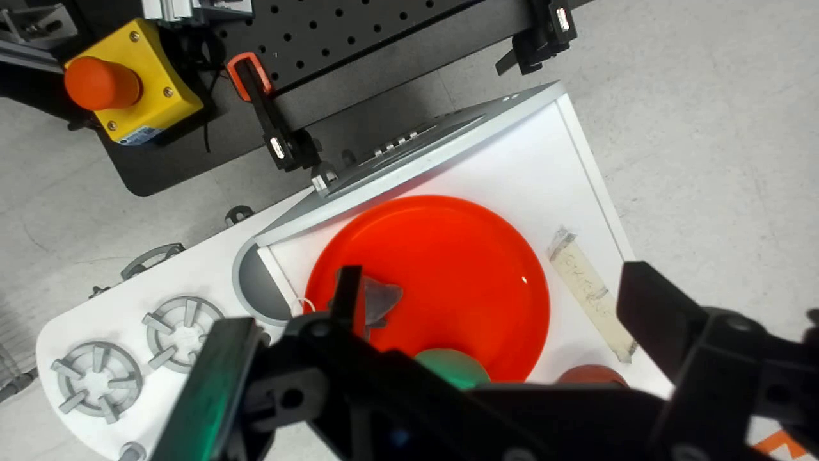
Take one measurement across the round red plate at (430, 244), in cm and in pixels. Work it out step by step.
True size ~ 17.3 cm
Opposite edges: (325, 248), (549, 309)
Apparent size = sqrt((549 - 325)**2 + (309 - 248)**2) = 232 px
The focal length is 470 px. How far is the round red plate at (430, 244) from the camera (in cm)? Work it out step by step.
Distance = focal length * true size / apparent size = 470 * 17.3 / 232 = 35.0 cm
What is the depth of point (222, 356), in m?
0.102
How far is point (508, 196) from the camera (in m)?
0.350
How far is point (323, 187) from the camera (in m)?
0.503
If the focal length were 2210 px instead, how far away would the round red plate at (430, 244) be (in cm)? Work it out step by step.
Distance = focal length * true size / apparent size = 2210 * 17.3 / 232 = 164.8 cm
